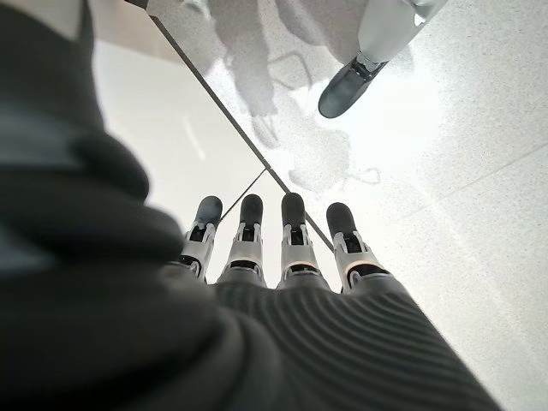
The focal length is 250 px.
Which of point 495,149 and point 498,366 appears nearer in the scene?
point 495,149

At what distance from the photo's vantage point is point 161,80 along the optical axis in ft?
1.331

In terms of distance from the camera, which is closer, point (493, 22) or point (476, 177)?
point (493, 22)

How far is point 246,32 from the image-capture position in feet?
1.709

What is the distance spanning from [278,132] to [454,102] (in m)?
0.343

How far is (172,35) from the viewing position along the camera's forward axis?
1.801ft

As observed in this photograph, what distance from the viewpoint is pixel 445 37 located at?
1.482 feet

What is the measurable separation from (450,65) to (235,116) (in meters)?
0.427

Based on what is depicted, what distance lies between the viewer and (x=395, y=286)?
0.079 m

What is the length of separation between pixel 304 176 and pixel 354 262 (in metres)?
0.522

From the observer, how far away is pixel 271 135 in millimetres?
586

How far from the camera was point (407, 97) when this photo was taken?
50.1cm

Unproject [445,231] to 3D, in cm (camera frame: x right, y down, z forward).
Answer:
(44.0, 5.7, 57.3)

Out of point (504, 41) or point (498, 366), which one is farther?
point (498, 366)

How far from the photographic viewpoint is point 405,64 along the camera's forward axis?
1.584ft

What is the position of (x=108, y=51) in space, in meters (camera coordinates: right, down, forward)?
(-0.195, -0.211, 0.346)

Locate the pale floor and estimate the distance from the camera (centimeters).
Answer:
(463, 170), 52.4 centimeters

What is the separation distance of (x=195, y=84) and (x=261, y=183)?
0.759ft
